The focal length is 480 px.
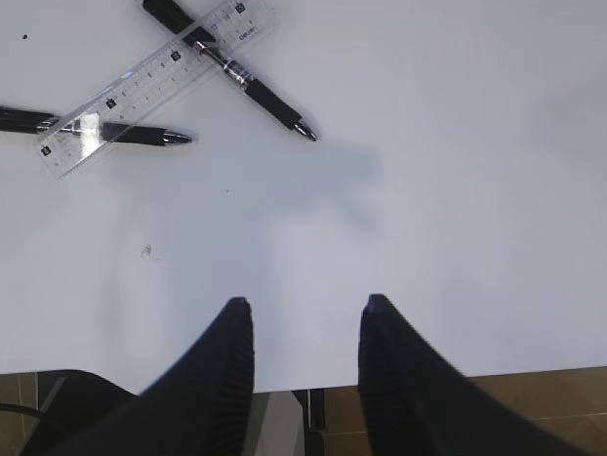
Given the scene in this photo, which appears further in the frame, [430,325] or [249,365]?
[430,325]

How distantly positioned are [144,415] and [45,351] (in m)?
0.288

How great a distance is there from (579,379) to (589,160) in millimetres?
1018

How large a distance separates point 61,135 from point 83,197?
0.041m

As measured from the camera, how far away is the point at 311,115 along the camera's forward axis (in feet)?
0.994

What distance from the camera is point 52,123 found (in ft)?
0.991

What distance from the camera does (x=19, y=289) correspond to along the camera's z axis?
0.315 m

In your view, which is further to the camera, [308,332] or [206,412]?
[308,332]

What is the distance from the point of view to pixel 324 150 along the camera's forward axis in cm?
30.4

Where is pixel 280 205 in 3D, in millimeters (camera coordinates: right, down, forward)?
(-15, -14, 306)

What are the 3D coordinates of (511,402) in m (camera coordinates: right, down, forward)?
(0.483, 0.404, 1.130)

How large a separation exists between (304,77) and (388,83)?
0.053 m

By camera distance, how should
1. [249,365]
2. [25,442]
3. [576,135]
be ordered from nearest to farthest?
1. [249,365]
2. [576,135]
3. [25,442]

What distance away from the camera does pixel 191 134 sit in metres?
0.307

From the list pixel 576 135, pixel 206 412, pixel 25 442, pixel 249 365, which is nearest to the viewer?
pixel 206 412

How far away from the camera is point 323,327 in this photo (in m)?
0.308

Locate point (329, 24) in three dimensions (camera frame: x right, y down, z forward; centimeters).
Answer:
(1.6, -12.9, 30.1)

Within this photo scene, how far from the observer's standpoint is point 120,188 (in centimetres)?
31.0

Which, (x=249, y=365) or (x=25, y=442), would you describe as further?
(x=25, y=442)

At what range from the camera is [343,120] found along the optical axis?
11.91 inches

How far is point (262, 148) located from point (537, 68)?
0.590ft

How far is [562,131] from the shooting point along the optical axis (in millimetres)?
298

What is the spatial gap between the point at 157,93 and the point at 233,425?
9.76 inches
